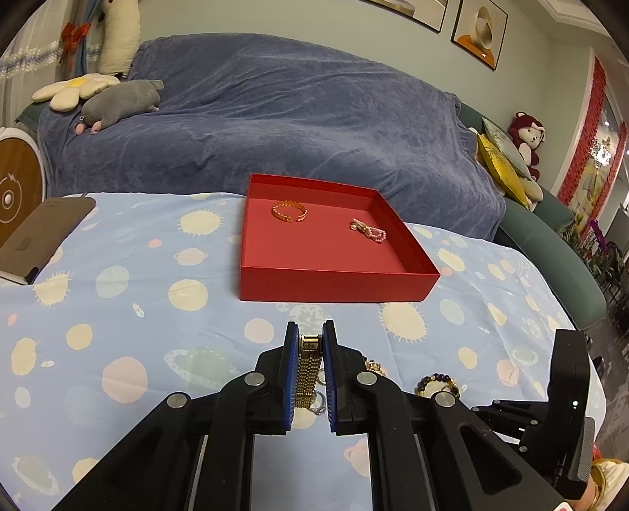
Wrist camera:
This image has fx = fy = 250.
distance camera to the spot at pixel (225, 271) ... 0.29 metres
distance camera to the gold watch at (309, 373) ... 0.12 metres
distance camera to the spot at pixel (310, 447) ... 0.16 metres
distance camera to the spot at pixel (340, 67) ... 1.08 metres
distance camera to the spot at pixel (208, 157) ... 0.74 metres
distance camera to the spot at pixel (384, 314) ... 0.29 metres
